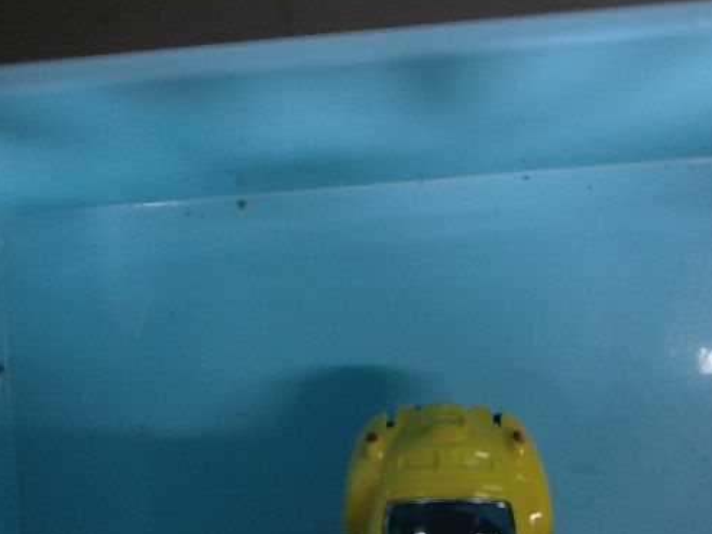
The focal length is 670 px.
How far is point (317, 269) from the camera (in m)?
0.199
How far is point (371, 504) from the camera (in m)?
0.133
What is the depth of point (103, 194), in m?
0.187
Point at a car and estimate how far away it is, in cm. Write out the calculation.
Position in the image: (449, 508)
Endpoints: (346, 496), (549, 496)
Size in the image = 549 - 346 = 203 px
True size ≈ 4.1 cm
Distance = focal length · true size / size in the image = 670 · 4.1 / 203 = 13.5 cm
